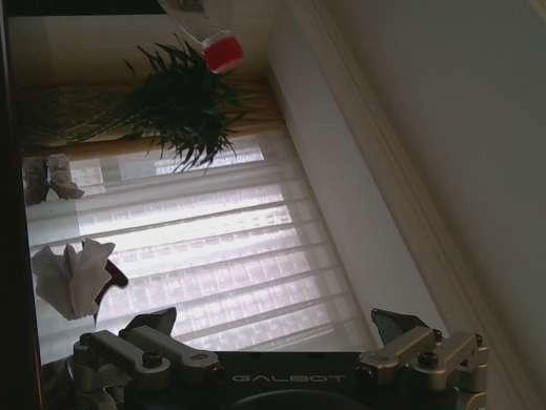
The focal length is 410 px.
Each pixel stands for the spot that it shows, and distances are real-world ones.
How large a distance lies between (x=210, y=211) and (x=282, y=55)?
1.261 metres

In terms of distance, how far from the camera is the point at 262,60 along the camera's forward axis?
3316mm

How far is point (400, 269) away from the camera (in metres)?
2.165

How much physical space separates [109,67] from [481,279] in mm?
2701

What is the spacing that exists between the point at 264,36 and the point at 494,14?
5.736ft

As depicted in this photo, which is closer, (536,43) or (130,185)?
(536,43)

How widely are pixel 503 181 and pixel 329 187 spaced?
1.111 meters

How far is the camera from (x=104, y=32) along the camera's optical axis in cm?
266.4

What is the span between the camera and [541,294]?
177.2cm

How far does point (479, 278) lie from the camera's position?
2.059 m

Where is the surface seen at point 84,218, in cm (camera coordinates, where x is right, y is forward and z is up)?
(-119.3, 254.3, -8.4)

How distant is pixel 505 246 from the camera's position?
1898 millimetres

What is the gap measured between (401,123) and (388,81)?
261mm

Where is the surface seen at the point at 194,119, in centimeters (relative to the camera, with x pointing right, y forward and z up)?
(-43.2, 225.0, 46.8)

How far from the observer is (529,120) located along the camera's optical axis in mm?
1698

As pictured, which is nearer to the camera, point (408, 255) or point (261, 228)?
point (408, 255)

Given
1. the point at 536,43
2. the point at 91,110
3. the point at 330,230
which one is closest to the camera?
the point at 536,43

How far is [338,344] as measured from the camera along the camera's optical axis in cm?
260.6

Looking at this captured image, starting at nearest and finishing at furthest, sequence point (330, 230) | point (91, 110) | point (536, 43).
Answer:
point (536, 43) < point (91, 110) < point (330, 230)

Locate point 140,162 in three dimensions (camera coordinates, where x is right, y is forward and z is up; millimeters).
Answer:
(-945, 2901, 303)

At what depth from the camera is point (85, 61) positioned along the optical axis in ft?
9.147

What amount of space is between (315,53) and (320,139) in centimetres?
53.4

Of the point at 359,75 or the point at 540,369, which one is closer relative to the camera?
the point at 540,369
